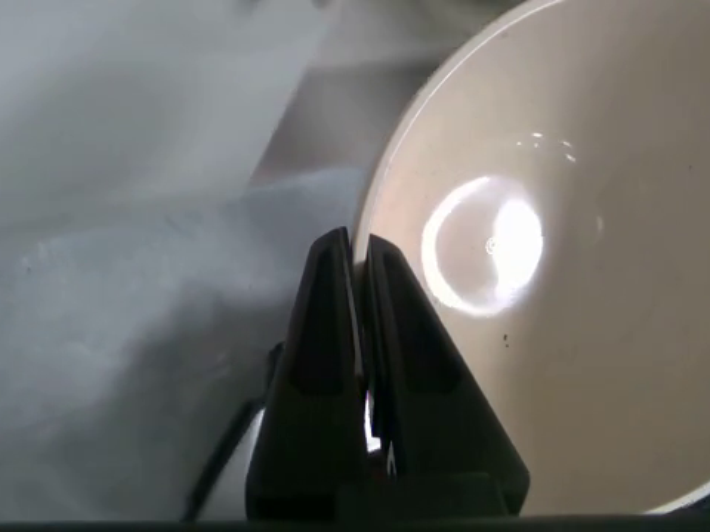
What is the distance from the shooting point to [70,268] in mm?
650

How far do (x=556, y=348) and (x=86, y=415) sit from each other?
66.2 cm

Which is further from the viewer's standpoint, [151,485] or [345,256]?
[151,485]

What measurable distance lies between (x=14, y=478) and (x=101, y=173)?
46.0cm

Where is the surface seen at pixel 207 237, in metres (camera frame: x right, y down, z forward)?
(-0.228, -0.045, 0.733)

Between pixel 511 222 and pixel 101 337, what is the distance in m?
0.65

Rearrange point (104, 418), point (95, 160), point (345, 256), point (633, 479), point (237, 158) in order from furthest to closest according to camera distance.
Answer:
point (104, 418) → point (237, 158) → point (95, 160) → point (633, 479) → point (345, 256)

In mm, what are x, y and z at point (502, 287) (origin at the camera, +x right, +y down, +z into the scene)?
(53, 8, 178)

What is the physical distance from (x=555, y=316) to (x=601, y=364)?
22 mm

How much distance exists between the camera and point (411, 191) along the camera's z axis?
0.487 feet

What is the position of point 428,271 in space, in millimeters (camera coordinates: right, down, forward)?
(25, 2, 168)

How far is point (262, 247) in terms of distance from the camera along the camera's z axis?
76.5 cm

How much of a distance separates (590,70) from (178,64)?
0.24 meters

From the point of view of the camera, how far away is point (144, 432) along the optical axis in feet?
2.17

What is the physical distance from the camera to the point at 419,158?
14.2cm

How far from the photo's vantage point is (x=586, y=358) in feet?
0.58

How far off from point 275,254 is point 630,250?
638 mm

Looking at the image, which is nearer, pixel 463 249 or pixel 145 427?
pixel 463 249

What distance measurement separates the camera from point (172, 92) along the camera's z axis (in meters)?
0.32

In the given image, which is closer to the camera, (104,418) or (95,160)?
(95,160)

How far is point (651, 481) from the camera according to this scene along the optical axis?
15.0 centimetres

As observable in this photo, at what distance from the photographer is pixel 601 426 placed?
0.16 m

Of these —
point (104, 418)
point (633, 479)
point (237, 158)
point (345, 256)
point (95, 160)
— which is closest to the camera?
point (345, 256)
